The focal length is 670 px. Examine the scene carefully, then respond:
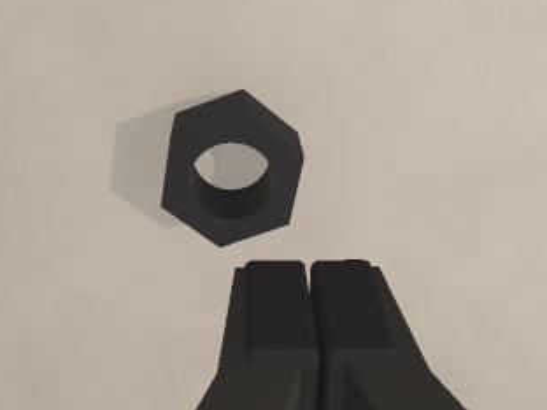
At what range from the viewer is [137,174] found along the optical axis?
21.1 centimetres

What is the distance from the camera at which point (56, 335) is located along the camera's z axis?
0.238 meters

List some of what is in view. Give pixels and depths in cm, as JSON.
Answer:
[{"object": "nut", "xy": [232, 205], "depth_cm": 20.6}]

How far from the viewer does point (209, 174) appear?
0.699 feet

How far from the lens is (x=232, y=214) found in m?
0.201

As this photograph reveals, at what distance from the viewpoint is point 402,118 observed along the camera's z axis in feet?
0.684

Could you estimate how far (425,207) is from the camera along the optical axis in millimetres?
223

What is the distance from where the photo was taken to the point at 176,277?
23.0 centimetres

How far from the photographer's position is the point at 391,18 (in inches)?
7.64
